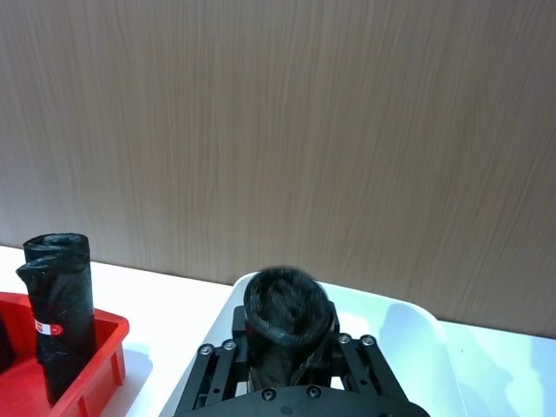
1. Is the gap between the camera and the spot at pixel (372, 70) smaller than 8.8 inches? Write 1 for yes and 0 for no.
0
2. How far from the camera would you say the spot at pixel (291, 88) is (inches)? No need to be exact. Reply in plain English.
The image puts the spot at pixel (291, 88) at a depth of 15 inches.
3. Which of the two, the spot at pixel (126, 350) or the spot at pixel (97, 327), is further from the camera? Reply in plain English.
Between the spot at pixel (97, 327) and the spot at pixel (126, 350), the one that lies farther from the camera is the spot at pixel (126, 350).
4. Checking: how far is the spot at pixel (319, 126) from the spot at pixel (183, 103) (inches)? No need to be exact. Reply in plain English.
The Euclidean distance from the spot at pixel (319, 126) to the spot at pixel (183, 103) measures 6 inches.
5. Which has the larger depth value, the spot at pixel (183, 103) or the spot at pixel (94, 396)? Reply in plain English.
Of the spot at pixel (183, 103) and the spot at pixel (94, 396), the more distant from the viewpoint is the spot at pixel (183, 103).
